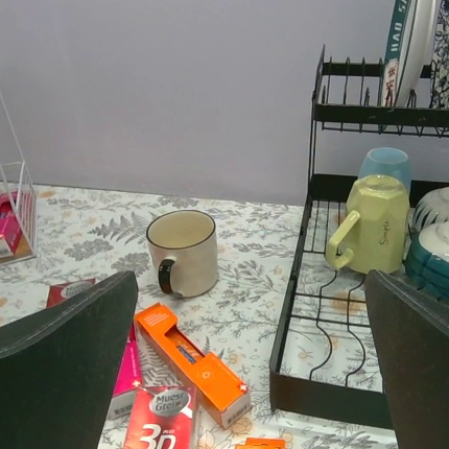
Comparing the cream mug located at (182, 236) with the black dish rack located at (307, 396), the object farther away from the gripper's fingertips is the cream mug.
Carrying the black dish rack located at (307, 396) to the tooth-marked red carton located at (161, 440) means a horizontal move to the left in the frame.
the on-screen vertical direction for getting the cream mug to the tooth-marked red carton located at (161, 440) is down
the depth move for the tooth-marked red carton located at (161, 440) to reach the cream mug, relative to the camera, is farther
